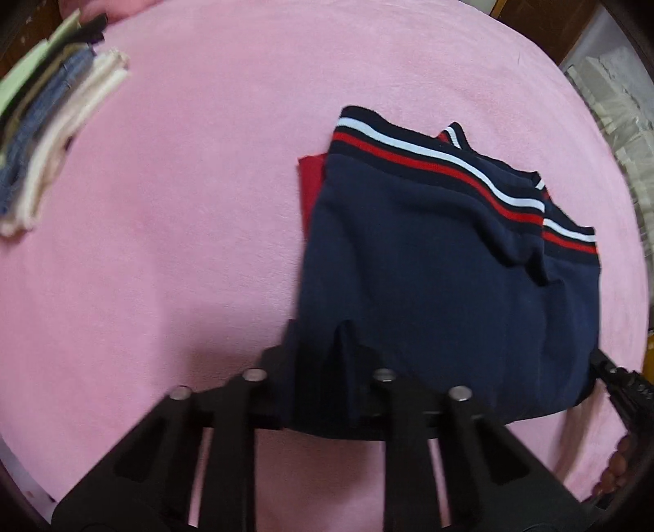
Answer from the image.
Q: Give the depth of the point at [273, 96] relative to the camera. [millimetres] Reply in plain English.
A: Seen from the camera, the point at [273, 96] lies at a depth of 202mm.
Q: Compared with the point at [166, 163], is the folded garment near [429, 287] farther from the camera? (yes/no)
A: No
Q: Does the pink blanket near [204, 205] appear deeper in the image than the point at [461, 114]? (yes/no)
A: No
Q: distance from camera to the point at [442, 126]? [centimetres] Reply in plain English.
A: Relative to the camera, the point at [442, 126] sits at a depth of 21.2cm.
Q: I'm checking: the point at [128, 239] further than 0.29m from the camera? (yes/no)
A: No
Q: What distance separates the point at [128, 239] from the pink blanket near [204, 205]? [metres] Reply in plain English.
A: In the real scene, the point at [128, 239] and the pink blanket near [204, 205] are separated by 0.074m, point to point.
